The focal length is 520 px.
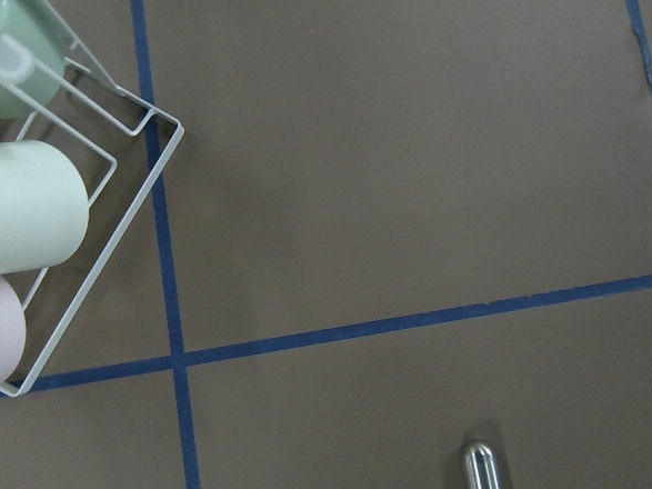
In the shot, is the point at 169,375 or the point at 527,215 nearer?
the point at 169,375

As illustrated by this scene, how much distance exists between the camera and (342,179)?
405 millimetres

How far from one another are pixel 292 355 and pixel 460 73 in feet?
0.856

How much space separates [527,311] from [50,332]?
14.08 inches

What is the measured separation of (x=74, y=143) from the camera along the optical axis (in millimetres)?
397

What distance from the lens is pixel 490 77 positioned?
42.2cm

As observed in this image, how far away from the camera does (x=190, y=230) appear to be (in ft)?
1.290

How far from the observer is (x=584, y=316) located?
0.400 meters

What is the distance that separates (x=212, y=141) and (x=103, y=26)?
13.1 centimetres

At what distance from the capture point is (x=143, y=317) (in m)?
0.383

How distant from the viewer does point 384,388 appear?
38.5 centimetres

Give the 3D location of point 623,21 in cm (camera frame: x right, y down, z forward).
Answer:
(25.0, -18.7, 43.4)

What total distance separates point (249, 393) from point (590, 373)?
0.845ft

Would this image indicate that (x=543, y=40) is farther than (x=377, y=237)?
Yes

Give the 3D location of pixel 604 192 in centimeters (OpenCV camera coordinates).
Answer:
(22.2, -4.1, 41.4)

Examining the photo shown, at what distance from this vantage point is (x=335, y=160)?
1.333ft

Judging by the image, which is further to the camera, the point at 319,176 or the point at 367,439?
the point at 319,176

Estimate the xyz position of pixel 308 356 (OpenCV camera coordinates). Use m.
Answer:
(-0.013, 0.083, 0.385)

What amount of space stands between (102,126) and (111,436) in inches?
9.17

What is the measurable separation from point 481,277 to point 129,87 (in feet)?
1.026

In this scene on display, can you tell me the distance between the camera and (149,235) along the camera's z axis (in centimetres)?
39.1
